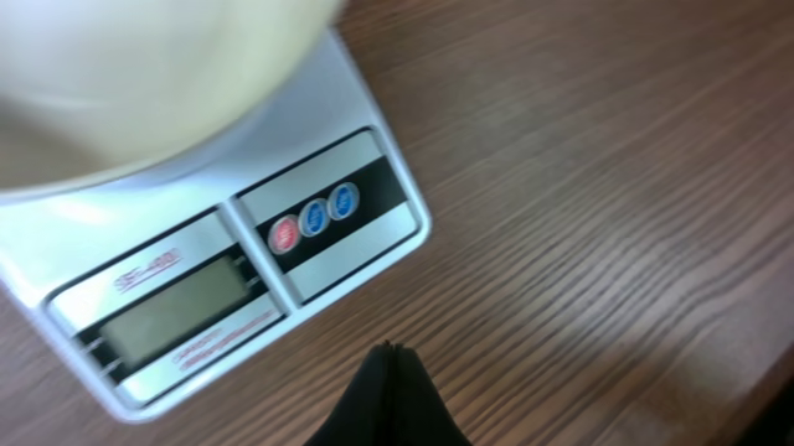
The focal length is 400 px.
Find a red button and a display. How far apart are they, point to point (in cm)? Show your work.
Red button: pixel (285, 231), depth ≈ 16.9 cm
Display: pixel (147, 327), depth ≈ 15.2 cm
Gap across the image ≈ 6.1 cm
Depth gap = 16.9 - 15.2 = 1.7 cm
Distance = sqrt(gap across the image^2 + depth gap^2) = sqrt(6.1^2 + 1.7^2) = 6.3 cm
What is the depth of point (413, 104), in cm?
20.9
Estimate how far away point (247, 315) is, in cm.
16.6
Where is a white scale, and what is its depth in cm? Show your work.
Location: (164, 274)
Opposite edges: (42, 331), (395, 146)
Span in the image = sqrt((395 - 42)^2 + (331 - 146)^2) = 399 px
Physical span ≈ 15.1 cm
Depth = focal length * physical span / span in the image = 400 * 15.1 / 399 = 15.1 cm
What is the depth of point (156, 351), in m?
0.154
